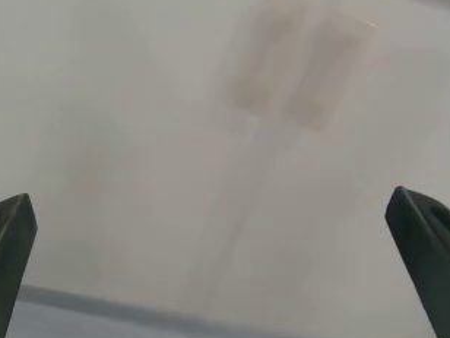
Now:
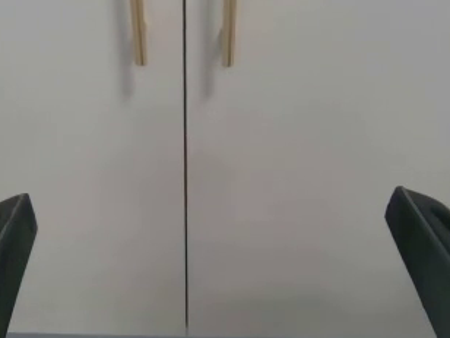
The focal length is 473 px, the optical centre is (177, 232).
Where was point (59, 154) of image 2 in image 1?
[146, 156]
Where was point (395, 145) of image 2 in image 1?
[375, 202]
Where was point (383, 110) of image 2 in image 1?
[375, 178]
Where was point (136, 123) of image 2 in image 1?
[213, 148]
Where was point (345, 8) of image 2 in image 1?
[374, 110]
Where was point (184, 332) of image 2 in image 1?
[180, 310]
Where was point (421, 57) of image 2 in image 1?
[408, 151]
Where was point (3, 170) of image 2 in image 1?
[98, 158]
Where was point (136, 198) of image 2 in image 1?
[189, 200]
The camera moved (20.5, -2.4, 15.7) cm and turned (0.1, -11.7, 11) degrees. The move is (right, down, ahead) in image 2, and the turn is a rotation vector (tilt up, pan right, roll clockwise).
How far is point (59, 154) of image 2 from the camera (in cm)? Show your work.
In image 1: (146, 156)
Lens distortion: small
Without the rotation = (146, 156) rotated by (-0.1, 11.7, -11) degrees = (228, 155)
Disparity in x = 228 - 59 = 169 px
Pixels from centre = 228 - 177 = 51 px
Depth = (focal length · move right - pixels from centre · move ahead) / disparity = (473 · 20.5 - 51 · 15.7) / 169 = (9696.5 - 800.7) / 169 = 8895.8 / 169 = 52.6 cm
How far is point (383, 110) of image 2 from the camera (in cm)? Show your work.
In image 1: (375, 178)
Lens distortion: small
Without the rotation = (375, 178) rotated by (-0.1, 11.7, -11) degrees = (484, 122)
Disparity in x = 484 - 383 = 101 px
Pixels from centre = 484 - 177 = 307 px
Depth = (focal length · move right - pixels from centre · move ahead) / disparity = (473 · 20.5 - 307 · 15.7) / 101 = (9696.5 - 4819.9) / 101 = 4876.6 / 101 = 48.3 cm
